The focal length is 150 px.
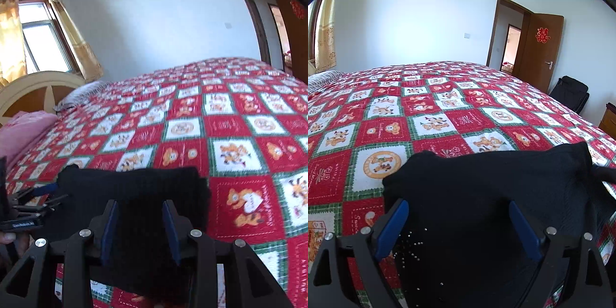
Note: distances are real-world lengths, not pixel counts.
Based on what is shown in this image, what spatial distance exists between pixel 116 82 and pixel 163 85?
96.5 centimetres

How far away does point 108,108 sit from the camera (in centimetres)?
64.2

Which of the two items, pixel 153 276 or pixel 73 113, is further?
pixel 73 113

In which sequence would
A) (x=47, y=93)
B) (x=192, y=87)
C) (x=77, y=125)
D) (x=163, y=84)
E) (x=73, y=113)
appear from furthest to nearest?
(x=47, y=93) → (x=73, y=113) → (x=163, y=84) → (x=77, y=125) → (x=192, y=87)

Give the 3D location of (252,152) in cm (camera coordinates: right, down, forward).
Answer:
(16.6, -0.5, 21.7)

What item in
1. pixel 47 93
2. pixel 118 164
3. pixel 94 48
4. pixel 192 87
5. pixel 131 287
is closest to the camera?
pixel 131 287

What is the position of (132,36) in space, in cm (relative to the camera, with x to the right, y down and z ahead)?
(-26.8, -181.0, 181.7)

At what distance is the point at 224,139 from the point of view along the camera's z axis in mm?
265

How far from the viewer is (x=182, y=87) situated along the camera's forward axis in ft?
1.86

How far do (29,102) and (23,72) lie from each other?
34.2cm

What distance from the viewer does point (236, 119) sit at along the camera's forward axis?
30.8cm

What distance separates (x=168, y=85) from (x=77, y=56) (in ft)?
5.28

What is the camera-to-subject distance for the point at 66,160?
1.270 feet

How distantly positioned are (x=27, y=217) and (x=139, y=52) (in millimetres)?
2494

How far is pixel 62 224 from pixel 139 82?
39.58 inches

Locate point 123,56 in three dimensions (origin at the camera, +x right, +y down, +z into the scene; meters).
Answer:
(-0.438, -1.586, 2.048)

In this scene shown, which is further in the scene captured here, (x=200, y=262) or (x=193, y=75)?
(x=193, y=75)

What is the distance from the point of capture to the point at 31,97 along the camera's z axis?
38.56 inches

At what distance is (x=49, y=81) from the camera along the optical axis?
1162mm

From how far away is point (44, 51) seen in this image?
3.842ft

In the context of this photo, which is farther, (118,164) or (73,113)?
(73,113)

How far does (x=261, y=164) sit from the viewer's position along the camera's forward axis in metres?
0.19

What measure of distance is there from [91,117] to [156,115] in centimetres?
35.7
